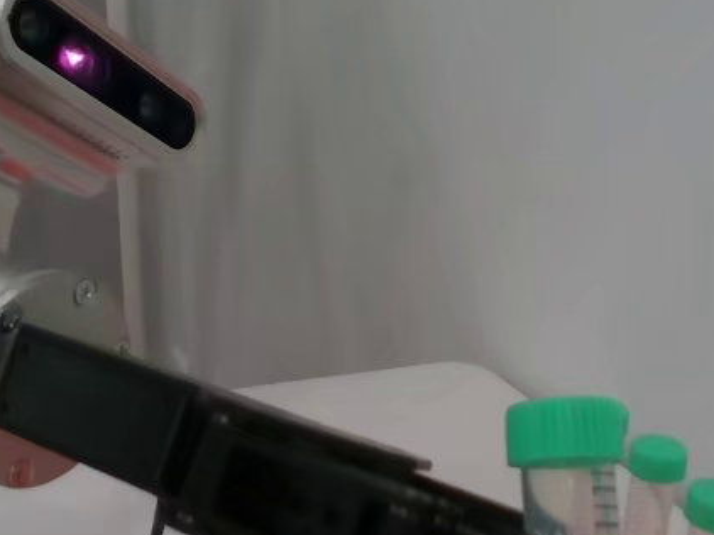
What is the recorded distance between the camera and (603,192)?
0.623 m

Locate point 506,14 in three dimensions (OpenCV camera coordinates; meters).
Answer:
(0.100, -0.169, 0.694)

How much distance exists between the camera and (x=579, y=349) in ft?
2.155

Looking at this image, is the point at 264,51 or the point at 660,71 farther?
the point at 264,51

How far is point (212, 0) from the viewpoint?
120.1 cm

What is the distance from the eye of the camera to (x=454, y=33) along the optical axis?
2.469 feet

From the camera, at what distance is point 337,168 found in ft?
3.094

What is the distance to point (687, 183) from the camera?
1.844 ft

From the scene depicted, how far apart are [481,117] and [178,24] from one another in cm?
69.9

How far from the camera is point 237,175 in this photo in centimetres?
118.4

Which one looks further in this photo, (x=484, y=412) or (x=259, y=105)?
(x=259, y=105)

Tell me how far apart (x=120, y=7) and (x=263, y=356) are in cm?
67.6

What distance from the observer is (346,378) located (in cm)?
70.9

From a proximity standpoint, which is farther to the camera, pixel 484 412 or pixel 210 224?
pixel 210 224

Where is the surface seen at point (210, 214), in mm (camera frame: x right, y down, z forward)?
(-183, -67, 1279)

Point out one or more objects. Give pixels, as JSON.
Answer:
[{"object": "tube", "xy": [569, 439]}]

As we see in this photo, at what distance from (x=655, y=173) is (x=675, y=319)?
0.270 feet

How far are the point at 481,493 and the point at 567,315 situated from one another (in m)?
0.146
